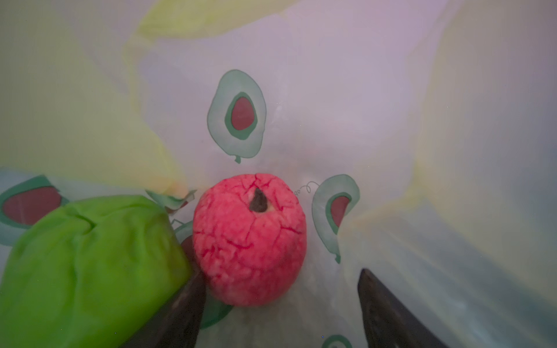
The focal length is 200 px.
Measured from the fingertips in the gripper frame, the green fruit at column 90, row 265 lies 69 mm to the left, 26 mm up and 12 mm back.
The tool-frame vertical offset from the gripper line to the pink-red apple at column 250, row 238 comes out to 19 mm up.
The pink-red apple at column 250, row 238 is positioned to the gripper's left.
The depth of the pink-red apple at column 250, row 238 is 92 mm.
